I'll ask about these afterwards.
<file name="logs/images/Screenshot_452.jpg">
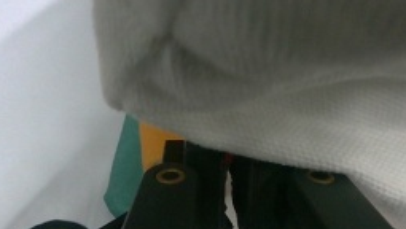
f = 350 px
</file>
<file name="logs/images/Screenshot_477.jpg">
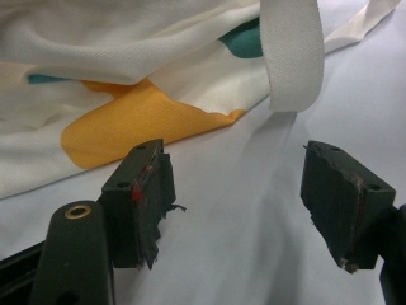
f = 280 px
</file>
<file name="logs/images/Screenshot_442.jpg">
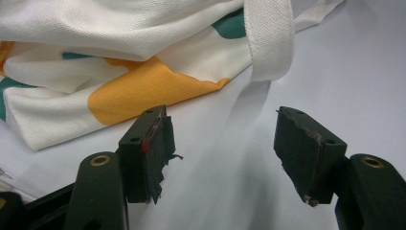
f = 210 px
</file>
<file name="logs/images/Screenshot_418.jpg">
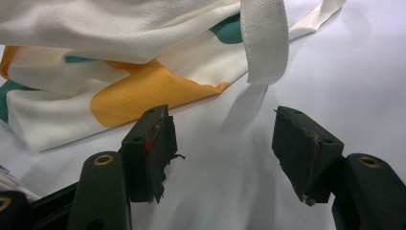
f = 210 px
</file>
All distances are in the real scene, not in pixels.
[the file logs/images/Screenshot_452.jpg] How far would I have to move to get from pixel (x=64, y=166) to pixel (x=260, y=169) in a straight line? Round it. Around 0.14 meters
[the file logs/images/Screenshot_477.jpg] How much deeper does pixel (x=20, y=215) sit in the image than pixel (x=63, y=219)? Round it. Around 0.07 meters
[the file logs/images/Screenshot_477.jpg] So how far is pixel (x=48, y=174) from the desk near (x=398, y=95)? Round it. Around 0.21 meters
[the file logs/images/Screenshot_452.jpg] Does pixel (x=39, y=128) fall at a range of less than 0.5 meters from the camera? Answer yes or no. Yes
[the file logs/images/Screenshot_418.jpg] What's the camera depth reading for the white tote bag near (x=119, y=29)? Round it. Around 0.12 meters
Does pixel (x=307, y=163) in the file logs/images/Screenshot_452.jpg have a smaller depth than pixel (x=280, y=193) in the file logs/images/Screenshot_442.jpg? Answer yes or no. Yes
